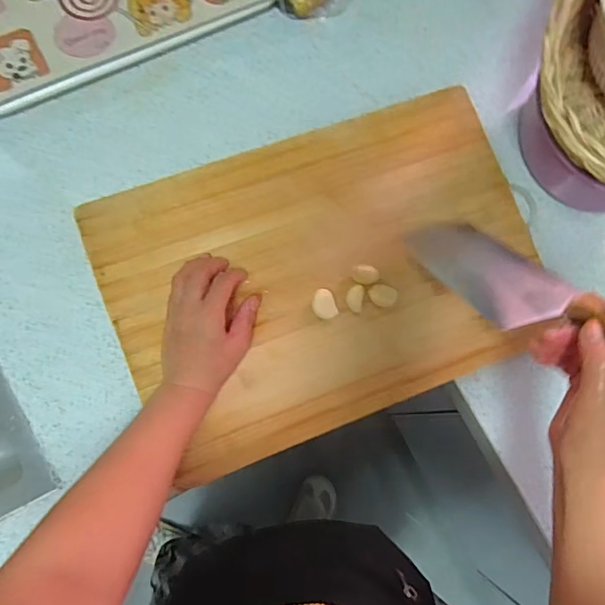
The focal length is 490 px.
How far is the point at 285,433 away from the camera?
1.654 feet

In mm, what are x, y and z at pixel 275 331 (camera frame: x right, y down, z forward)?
(-25, 36, 527)

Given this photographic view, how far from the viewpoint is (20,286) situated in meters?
0.553

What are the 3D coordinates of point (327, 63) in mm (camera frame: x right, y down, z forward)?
(35, -273, 620)

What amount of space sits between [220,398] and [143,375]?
0.081 meters

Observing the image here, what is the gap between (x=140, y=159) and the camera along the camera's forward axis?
589 millimetres

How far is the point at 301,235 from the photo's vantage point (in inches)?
21.59

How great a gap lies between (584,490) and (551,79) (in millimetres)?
365

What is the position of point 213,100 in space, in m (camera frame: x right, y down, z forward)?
(-0.096, -0.222, 0.605)

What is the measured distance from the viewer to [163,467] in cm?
40.1

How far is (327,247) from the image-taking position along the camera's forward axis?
547mm

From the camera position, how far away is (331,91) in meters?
0.615

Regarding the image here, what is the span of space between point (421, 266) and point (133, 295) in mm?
305

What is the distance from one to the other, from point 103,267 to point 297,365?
220 mm

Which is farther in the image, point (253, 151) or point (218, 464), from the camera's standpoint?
point (253, 151)

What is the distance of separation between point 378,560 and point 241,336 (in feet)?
0.801

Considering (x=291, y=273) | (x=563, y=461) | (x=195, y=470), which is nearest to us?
(x=563, y=461)

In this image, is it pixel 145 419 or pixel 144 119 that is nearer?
pixel 145 419

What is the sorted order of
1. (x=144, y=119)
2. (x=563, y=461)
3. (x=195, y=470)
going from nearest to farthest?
1. (x=563, y=461)
2. (x=195, y=470)
3. (x=144, y=119)

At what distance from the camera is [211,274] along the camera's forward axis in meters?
0.497

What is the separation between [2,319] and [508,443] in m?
0.554

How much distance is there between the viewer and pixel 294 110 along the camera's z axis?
60.9 cm

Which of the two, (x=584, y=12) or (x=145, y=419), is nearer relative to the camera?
(x=145, y=419)
